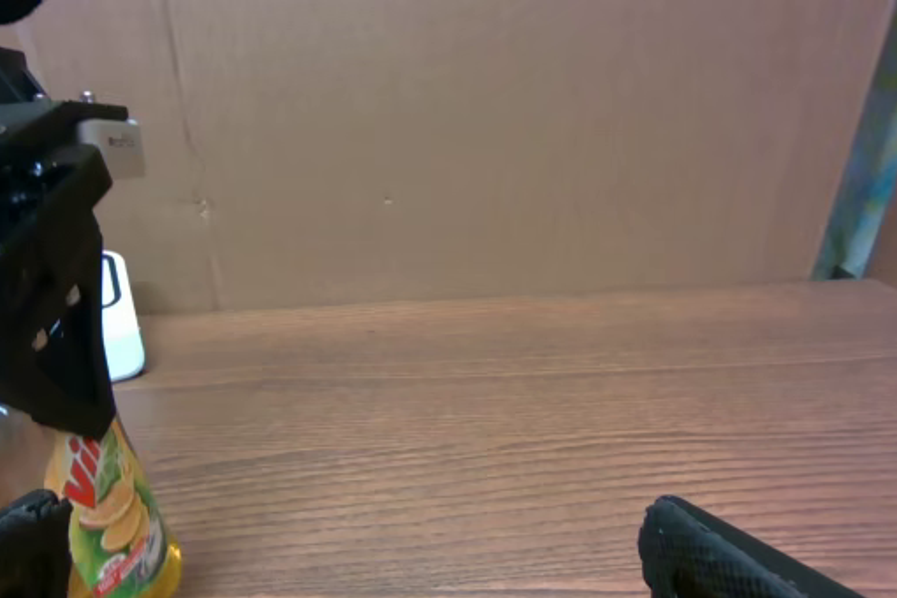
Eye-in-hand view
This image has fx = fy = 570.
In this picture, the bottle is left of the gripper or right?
left
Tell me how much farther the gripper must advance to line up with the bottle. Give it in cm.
8.5 centimeters
